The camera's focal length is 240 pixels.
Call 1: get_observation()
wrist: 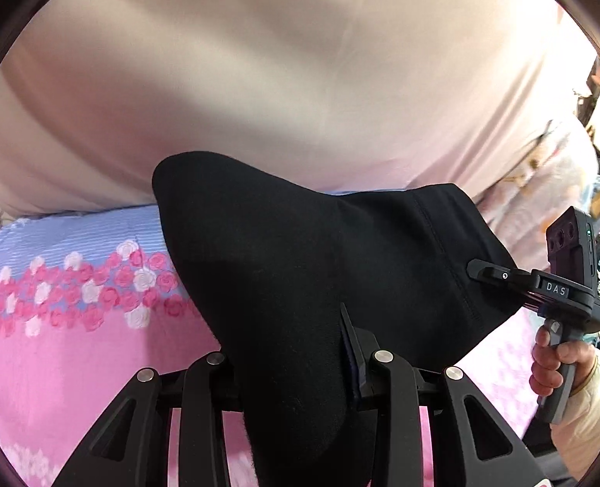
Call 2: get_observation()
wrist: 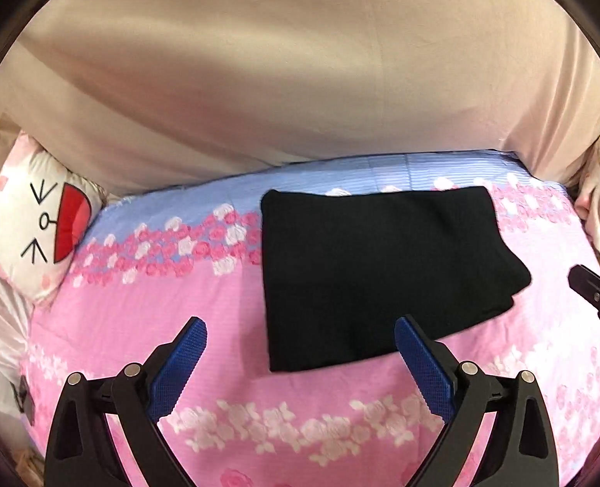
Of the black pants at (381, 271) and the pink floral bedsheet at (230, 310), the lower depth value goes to the black pants.
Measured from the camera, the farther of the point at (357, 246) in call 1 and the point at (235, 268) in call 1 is the point at (357, 246) in call 1.
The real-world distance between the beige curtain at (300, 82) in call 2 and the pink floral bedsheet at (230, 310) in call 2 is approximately 287 millimetres.
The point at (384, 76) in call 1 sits 208 millimetres from the camera.
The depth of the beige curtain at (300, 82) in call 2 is 224 millimetres.
